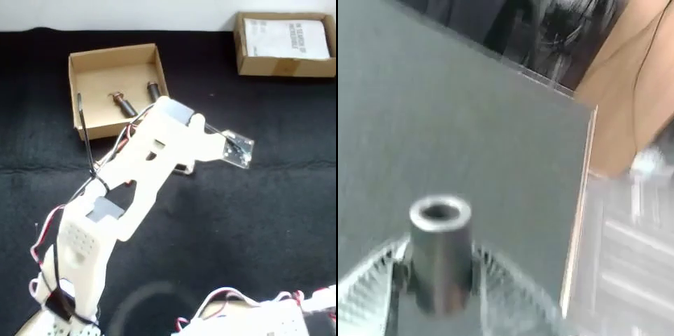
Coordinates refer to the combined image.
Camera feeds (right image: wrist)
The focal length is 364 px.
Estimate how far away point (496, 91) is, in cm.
36.6
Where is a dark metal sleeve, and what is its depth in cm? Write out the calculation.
Pixel: (440, 249)
Edge pixels: (412, 254), (471, 255)
Apparent span = √((471 - 412)² + (255 - 254)²) = 59 px
Real span ≈ 1.9 cm
Distance = focal length × real span / apparent span = 364 × 1.9 / 59 = 11.7 cm
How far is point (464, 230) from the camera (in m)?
0.112
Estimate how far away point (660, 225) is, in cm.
146.5
